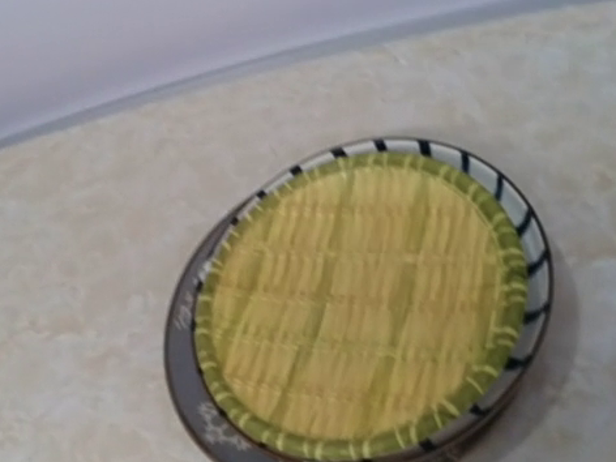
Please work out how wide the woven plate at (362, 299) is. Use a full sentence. In reality, the woven plate at (362, 299) is 17.8 centimeters wide.
